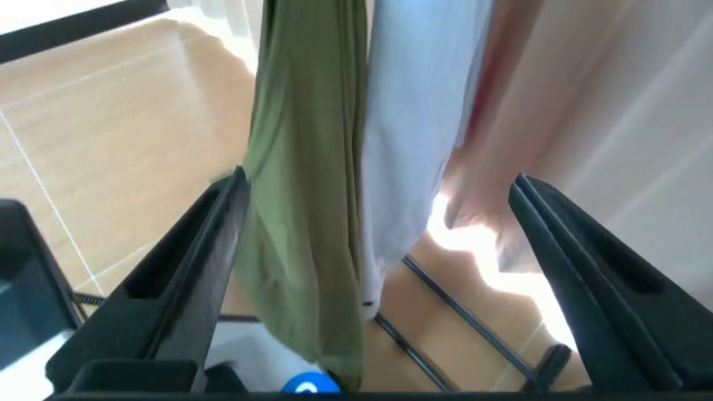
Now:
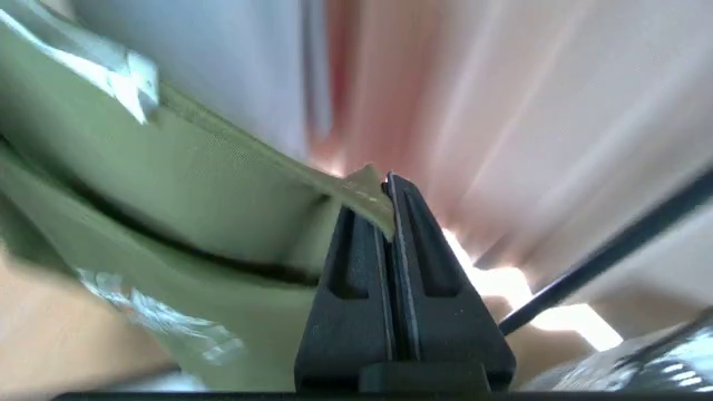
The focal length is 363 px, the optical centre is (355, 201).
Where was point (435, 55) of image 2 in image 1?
[606, 80]
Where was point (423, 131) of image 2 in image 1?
[567, 157]
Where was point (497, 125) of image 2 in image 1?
[659, 166]
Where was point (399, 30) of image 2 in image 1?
[573, 50]
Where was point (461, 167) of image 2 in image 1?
[599, 202]
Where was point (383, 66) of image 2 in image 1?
[543, 83]
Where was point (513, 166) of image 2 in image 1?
[664, 214]
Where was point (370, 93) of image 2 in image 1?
[520, 107]
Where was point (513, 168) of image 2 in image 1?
[663, 216]
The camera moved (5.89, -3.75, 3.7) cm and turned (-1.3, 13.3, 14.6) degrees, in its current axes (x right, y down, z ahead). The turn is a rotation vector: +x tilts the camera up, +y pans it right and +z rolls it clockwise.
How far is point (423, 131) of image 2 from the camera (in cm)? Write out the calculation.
Match in image 1: (567, 157)
Lens distortion: small
Without the rotation = (567, 157) rotated by (1.3, -13.3, -14.6) degrees = (451, 116)
Shift in x = 451 - 423 = 28 px
Pixels from centre = 451 - 355 = 96 px
Depth = (focal length * move right - pixels from centre * move ahead) / shift = (363 * 5.89 - 96 * 3.7) / 28 = (2138.07 - 355.2) / 28 = 1782.87 / 28 = 63.7 cm
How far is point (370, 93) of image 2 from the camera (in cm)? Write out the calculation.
Match in image 1: (520, 107)
Lens distortion: small
Without the rotation = (520, 107) rotated by (1.3, -13.3, -14.6) degrees = (401, 79)
Shift in x = 401 - 370 = 31 px
Pixels from centre = 401 - 355 = 46 px
Depth = (focal length * move right - pixels from centre * move ahead) / shift = (363 * 5.89 - 46 * 3.7) / 31 = (2138.07 - 170.2) / 31 = 1967.87 / 31 = 63.5 cm
